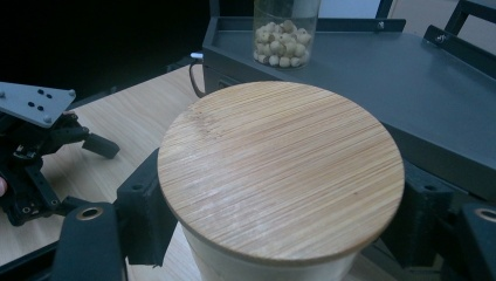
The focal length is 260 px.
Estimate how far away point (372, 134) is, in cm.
7.9
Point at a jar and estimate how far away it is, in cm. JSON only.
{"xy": [280, 176], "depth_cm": 6.8}
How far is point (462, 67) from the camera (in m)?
0.256
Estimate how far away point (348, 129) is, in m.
0.081
